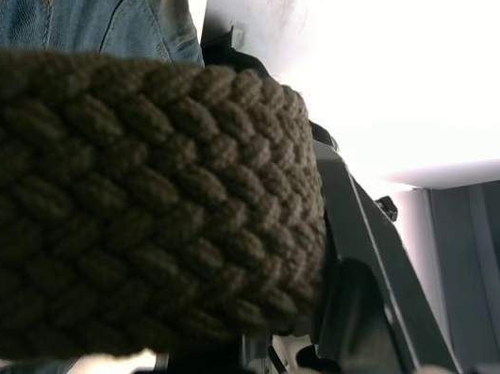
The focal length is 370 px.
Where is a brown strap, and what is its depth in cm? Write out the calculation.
Location: (136, 202)
Endpoints: (136, 59), (136, 350)
Size in the image = 350 - 59 = 291 px
Physical size ≈ 4.5 cm
Distance from the camera = focal length * physical size / size in the image = 370 * 4.5 / 291 = 5.7 cm
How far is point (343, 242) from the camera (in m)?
0.062
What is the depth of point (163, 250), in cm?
5.5
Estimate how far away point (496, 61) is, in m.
0.913
